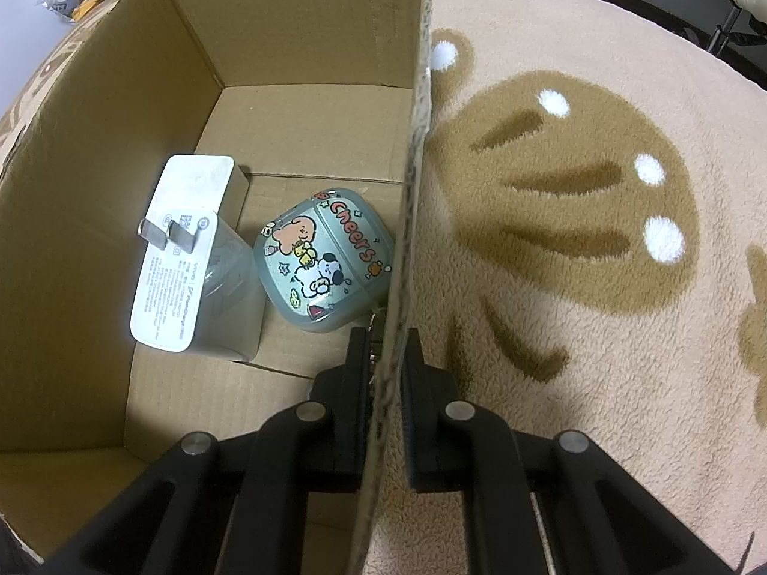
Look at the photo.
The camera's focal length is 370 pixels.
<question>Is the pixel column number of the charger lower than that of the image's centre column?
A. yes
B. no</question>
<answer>A.</answer>
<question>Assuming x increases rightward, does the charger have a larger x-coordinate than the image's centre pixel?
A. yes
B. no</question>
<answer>B.</answer>
